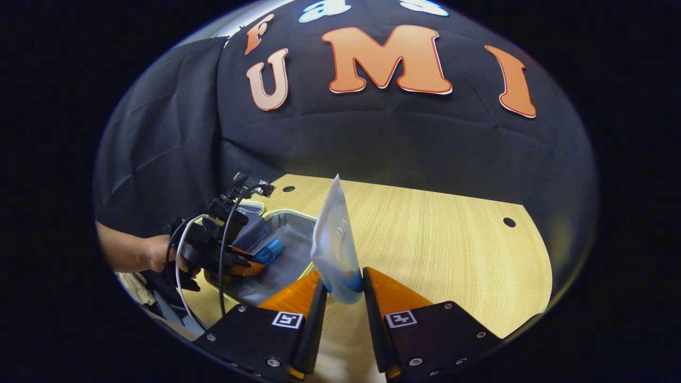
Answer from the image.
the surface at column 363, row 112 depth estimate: 18.4 in
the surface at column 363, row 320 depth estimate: 8.9 in
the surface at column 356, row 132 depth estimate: 20.7 in
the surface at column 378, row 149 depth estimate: 21.2 in
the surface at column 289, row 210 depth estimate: 16.6 in
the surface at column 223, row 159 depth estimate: 32.1 in
